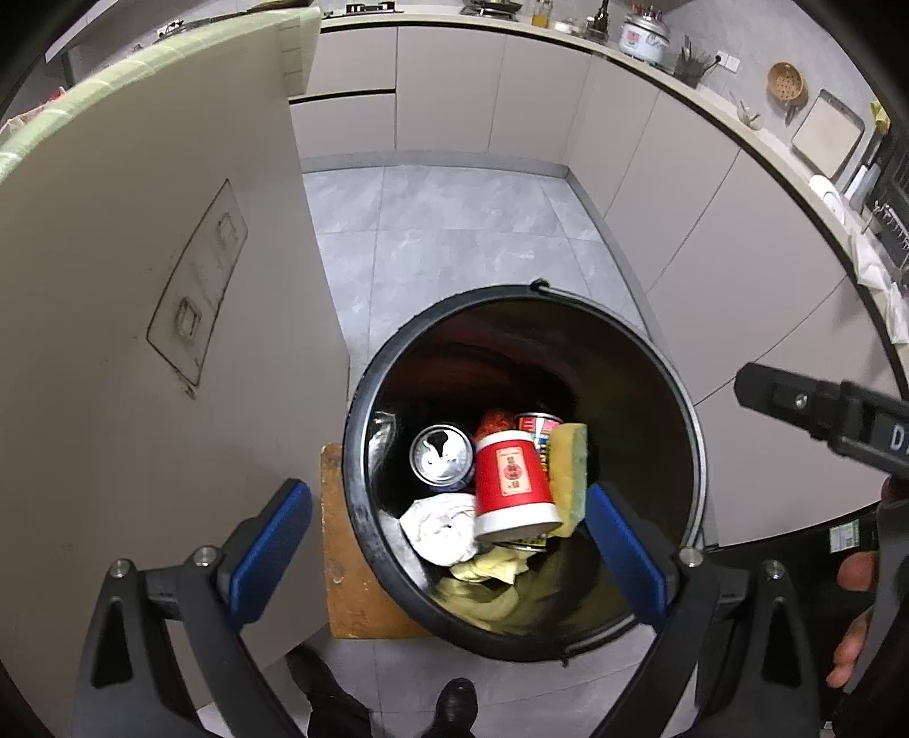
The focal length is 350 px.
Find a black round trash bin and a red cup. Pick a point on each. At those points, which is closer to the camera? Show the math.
Black round trash bin: at (516, 347), depth ~ 28.0 cm
Red cup: at (516, 506), depth ~ 23.7 cm
Compare the depths: 23.7 < 28.0
Closer to the camera: red cup
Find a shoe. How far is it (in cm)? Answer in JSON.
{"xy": [311, 672], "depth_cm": 54.7}
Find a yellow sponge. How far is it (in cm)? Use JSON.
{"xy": [566, 439], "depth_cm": 28.2}
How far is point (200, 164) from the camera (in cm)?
18.4
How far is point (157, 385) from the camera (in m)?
0.172
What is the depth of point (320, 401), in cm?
61.1
